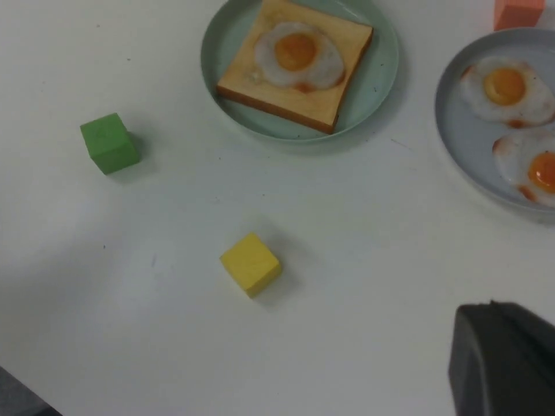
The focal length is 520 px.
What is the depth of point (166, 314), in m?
0.455
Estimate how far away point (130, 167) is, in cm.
50.2
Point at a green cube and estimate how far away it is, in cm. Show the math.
Position in the image: (109, 142)
Opposite edges: (100, 118), (120, 169)
Size in pixels = √((120 - 100)² + (169 - 118)²) = 55 px
Real size ≈ 5.0 cm
Distance from the camera = focal length · real size / size in pixels = 520 · 5.0 / 55 = 47.3 cm
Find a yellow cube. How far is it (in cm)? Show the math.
Position in the image: (251, 264)
Opposite edges: (234, 244), (268, 284)
Size in pixels = √((268 - 234)² + (284 - 244)²) = 52 px
Real size ≈ 4.4 cm
Distance from the camera = focal length · real size / size in pixels = 520 · 4.4 / 52 = 44.0 cm
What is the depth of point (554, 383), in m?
0.084
